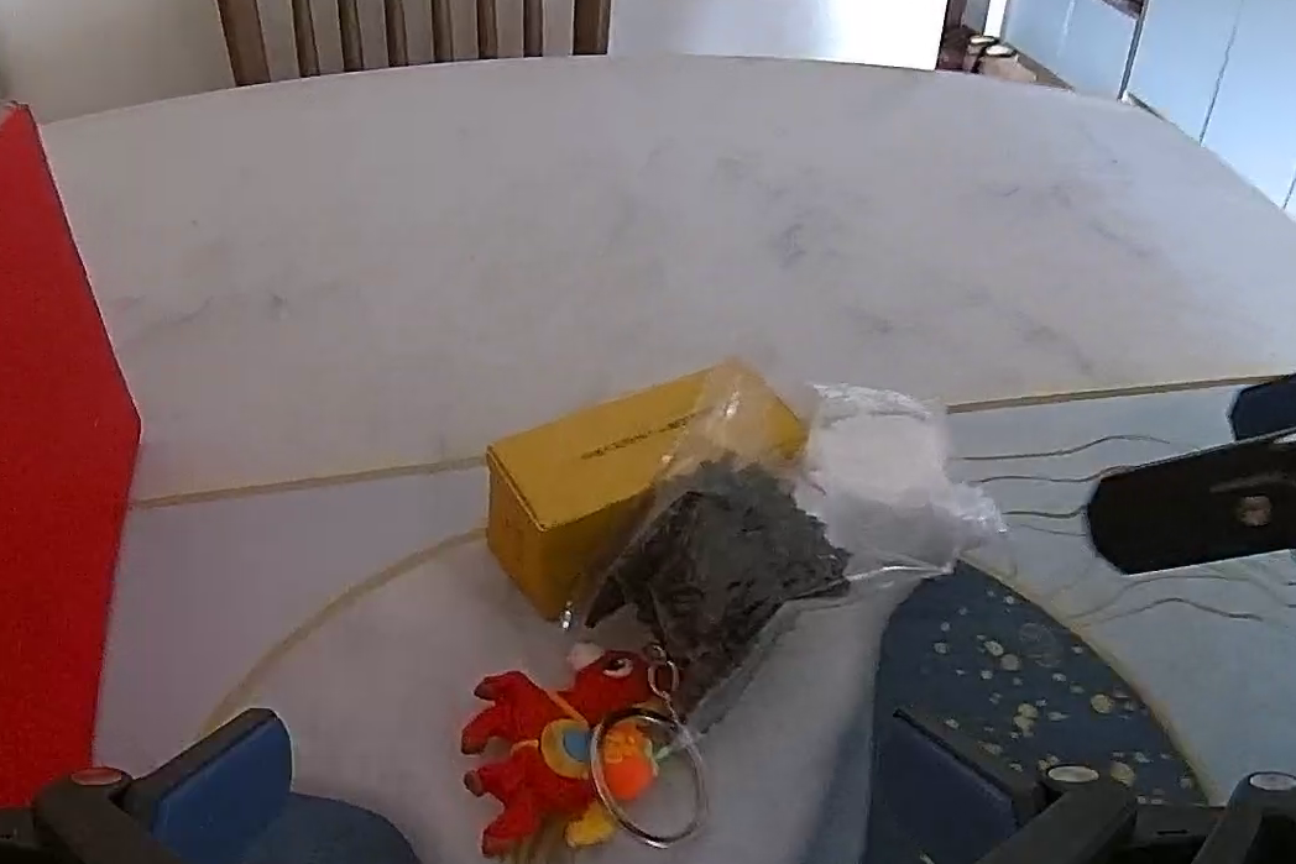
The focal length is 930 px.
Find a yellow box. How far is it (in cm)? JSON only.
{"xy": [565, 483], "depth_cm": 20.3}
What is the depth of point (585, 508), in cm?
19.7
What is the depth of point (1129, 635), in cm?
21.3
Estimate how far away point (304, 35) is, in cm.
94.9
